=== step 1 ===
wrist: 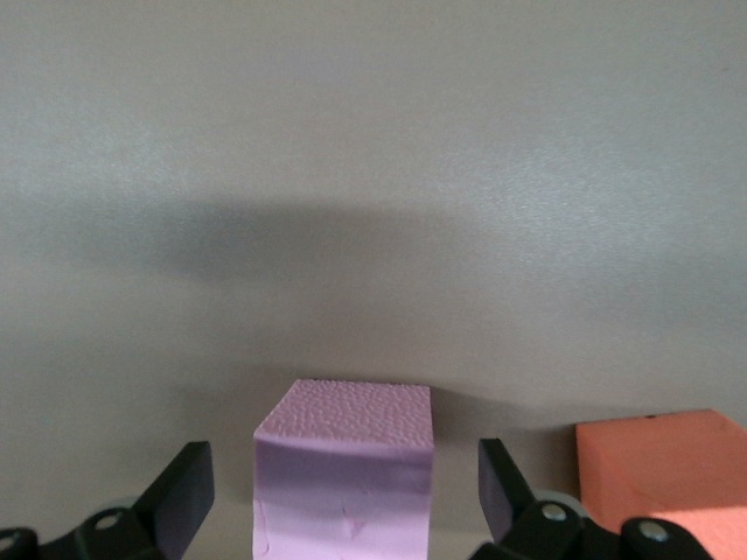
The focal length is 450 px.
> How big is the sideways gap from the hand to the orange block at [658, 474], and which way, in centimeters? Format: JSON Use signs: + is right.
{"right_cm": 11.1}
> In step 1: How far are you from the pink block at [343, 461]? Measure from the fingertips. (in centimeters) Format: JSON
{"result_cm": 1.8}
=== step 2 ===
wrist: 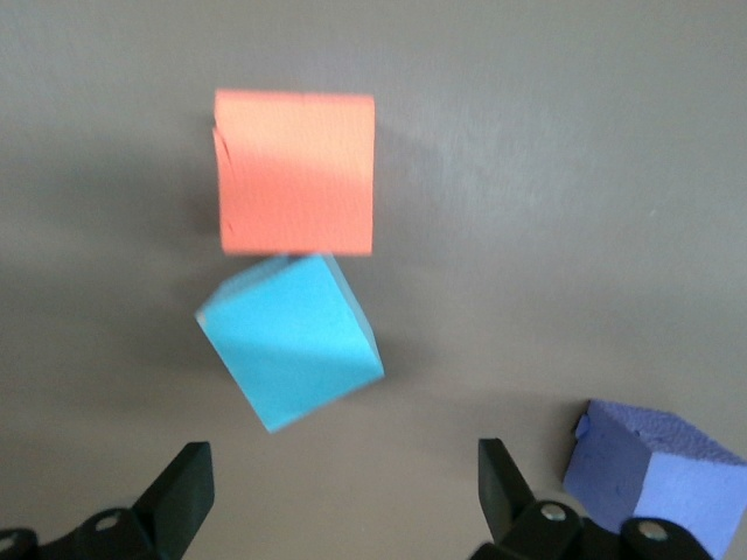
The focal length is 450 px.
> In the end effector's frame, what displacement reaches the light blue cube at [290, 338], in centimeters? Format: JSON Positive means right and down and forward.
{"right_cm": -2.5, "down_cm": -3.2, "forward_cm": 3.1}
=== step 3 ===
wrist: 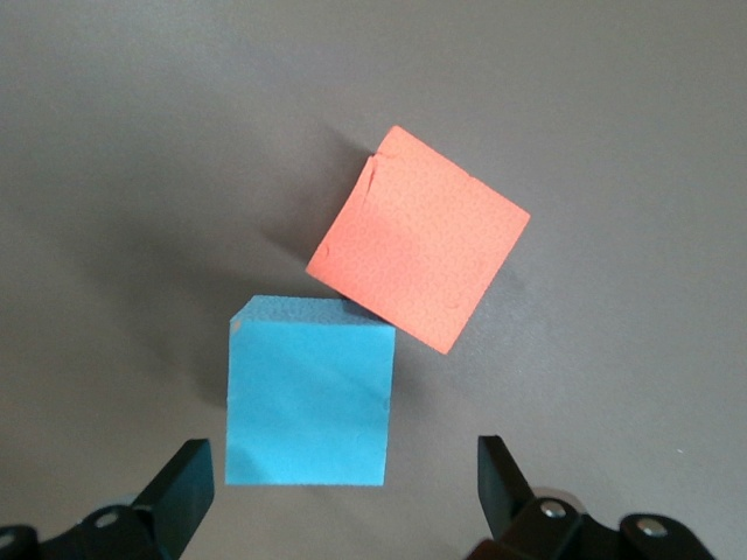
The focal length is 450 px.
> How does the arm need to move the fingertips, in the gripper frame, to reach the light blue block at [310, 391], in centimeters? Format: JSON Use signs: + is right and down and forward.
{"right_cm": -1.3, "down_cm": -2.1, "forward_cm": 0.0}
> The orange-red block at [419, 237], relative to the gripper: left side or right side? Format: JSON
{"result": "right"}
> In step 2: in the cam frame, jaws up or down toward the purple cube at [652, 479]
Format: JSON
{"result": "down"}
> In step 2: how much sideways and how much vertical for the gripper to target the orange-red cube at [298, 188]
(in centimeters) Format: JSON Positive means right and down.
{"right_cm": -1.9, "down_cm": -9.4}
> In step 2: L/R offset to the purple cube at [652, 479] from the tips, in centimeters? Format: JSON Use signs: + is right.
{"right_cm": 14.8}
